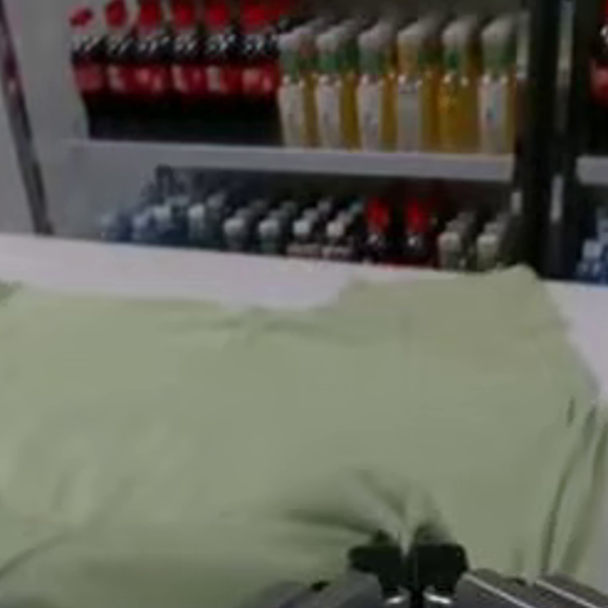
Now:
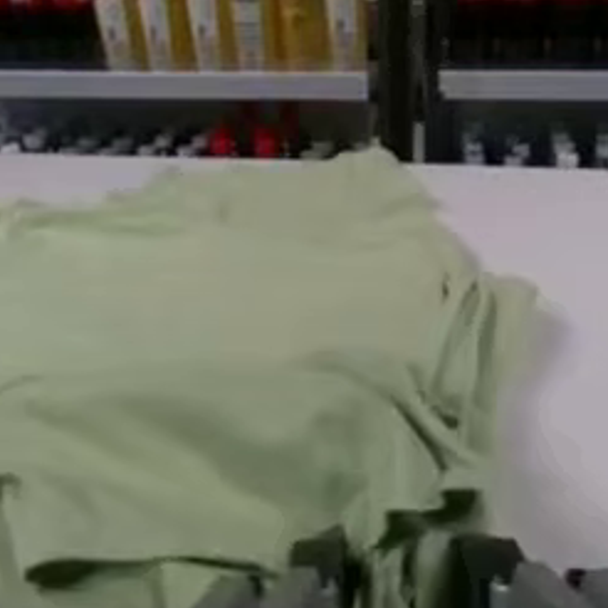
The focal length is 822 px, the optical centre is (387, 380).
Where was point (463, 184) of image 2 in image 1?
[594, 303]
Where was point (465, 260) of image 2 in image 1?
[588, 384]
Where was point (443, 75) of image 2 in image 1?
[581, 162]
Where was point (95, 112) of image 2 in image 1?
[268, 178]
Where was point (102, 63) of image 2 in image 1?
[280, 142]
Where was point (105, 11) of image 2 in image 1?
[286, 99]
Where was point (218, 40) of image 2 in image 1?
[381, 126]
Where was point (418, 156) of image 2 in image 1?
[555, 243]
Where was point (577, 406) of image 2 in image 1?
out of view
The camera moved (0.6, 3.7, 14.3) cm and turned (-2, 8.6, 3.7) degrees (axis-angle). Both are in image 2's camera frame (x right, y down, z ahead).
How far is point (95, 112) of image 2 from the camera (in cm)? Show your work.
In image 1: (268, 178)
Lens distortion: small
With the camera's turn undone = (268, 178) rotated by (2, -8.6, -3.7) degrees = (122, 152)
Parallax in y = 152 - 112 = 40 px
Pixels from centre = 152 - 380 = -228 px
Depth = (focal length × move down - pixels from centre × move ahead) / parallax = (822 × 3.7 - (-228) × 14.3) / 40 = (3041.4 - (-3260.4)) / 40 = 6301.8 / 40 = 157.5 cm
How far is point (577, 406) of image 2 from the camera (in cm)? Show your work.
In image 1: out of view, so can't triangulate
Depth by eye ≈ 32.4 cm
